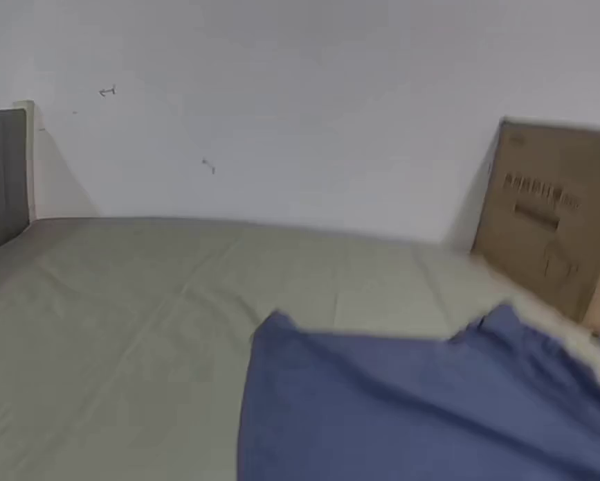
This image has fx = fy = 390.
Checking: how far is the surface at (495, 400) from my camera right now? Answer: 0.454 m
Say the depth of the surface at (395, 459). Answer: 0.341 m
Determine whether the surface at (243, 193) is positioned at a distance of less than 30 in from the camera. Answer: no
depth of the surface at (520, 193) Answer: 1.104 m
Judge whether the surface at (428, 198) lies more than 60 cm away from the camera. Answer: yes
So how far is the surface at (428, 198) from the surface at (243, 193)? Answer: 0.609 m
